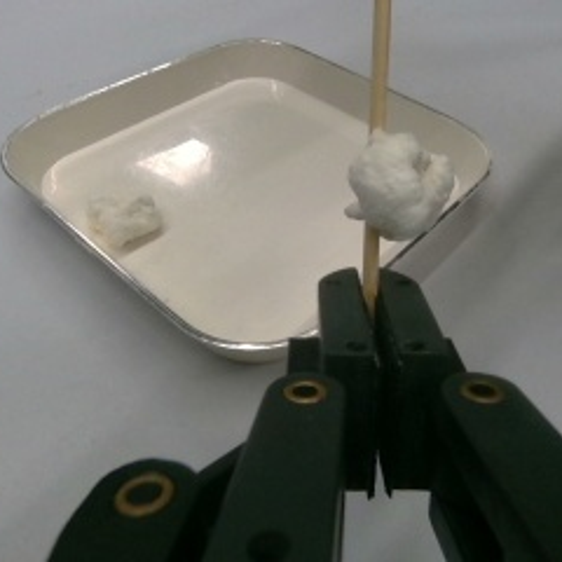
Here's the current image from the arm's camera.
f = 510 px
Quick check: how far is the small dough scrap at column 122, row 218 from the tray at column 225, row 134 in mm?
77 mm

open gripper how much for the small dough scrap at column 122, row 218 in mm?
15 mm

What does the small dough scrap at column 122, row 218 measure lengthwise in mm?
24 mm

